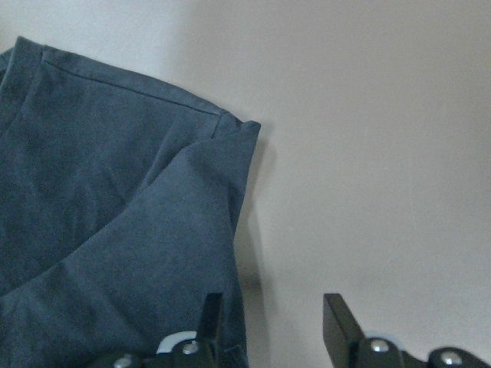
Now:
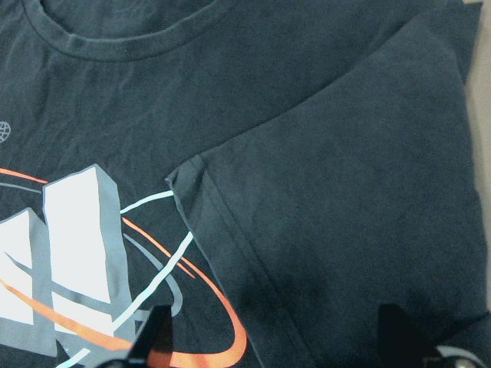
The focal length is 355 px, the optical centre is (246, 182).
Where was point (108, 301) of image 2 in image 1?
out of view
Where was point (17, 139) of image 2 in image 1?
out of view
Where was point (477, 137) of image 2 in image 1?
[259, 275]
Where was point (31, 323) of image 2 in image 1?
out of view
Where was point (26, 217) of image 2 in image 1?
out of view
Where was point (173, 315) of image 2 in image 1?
out of view
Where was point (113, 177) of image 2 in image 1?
out of view
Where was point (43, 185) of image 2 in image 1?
out of view
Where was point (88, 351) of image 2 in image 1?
out of view
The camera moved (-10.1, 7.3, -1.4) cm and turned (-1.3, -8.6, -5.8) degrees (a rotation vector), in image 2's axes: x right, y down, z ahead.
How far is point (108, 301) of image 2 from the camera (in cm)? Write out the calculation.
In image 1: out of view, so can't triangulate
Depth by eye ≈ 18.7 cm
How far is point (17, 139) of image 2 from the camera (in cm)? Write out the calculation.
In image 1: out of view, so can't triangulate
Depth by eye ≈ 23.2 cm
